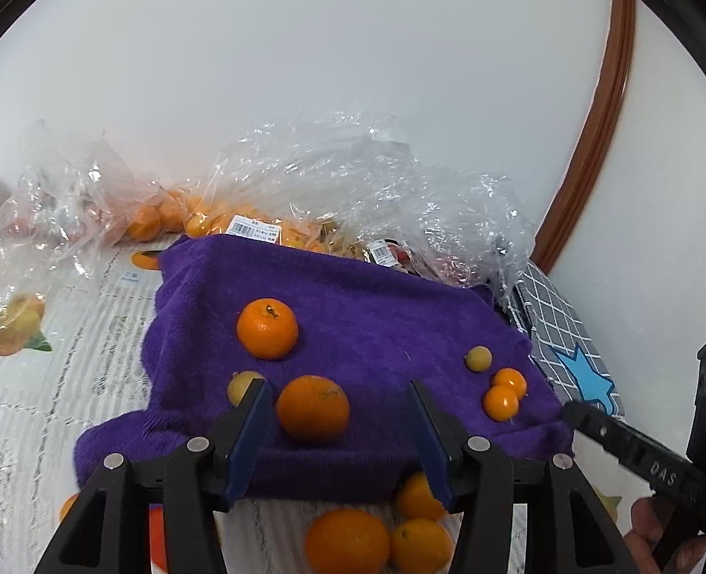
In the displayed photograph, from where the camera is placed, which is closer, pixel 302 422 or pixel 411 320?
pixel 302 422

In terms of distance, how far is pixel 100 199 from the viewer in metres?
0.20

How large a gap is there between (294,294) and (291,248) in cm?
4.6

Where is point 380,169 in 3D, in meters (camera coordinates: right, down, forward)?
(0.039, -0.164, 0.397)

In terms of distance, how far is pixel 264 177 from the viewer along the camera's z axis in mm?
339

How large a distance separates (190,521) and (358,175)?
1.320ft

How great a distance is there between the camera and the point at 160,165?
316mm

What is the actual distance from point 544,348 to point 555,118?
0.49 meters

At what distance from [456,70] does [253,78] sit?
0.31 metres

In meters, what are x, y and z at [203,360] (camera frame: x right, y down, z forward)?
(-0.093, 0.045, 0.168)

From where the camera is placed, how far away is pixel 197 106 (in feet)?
0.97

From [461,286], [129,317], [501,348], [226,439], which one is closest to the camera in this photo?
[226,439]

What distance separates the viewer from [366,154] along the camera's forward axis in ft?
1.28

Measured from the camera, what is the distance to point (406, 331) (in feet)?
0.98

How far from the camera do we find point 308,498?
129mm

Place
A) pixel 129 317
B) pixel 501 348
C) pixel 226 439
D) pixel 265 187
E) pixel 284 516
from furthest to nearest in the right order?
pixel 265 187
pixel 501 348
pixel 129 317
pixel 284 516
pixel 226 439

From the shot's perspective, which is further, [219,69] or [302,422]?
[219,69]

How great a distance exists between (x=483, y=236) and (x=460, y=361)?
19.0cm

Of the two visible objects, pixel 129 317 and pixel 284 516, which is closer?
pixel 284 516

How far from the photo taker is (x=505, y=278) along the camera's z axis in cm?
40.4

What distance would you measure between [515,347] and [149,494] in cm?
34.0

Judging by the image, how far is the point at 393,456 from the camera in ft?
0.44

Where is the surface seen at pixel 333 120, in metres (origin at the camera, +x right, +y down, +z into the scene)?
(-0.019, -0.185, 0.298)
